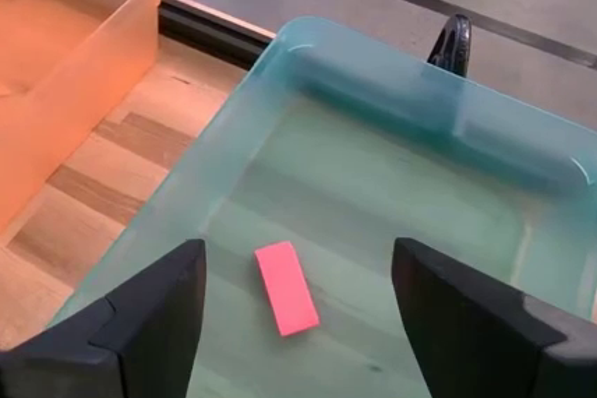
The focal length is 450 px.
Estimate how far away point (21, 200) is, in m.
0.27
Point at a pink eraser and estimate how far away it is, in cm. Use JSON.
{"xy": [296, 313], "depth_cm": 23.5}
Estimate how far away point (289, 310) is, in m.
0.23
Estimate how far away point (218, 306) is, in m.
0.24
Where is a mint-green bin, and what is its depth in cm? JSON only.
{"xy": [360, 150], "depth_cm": 29.5}
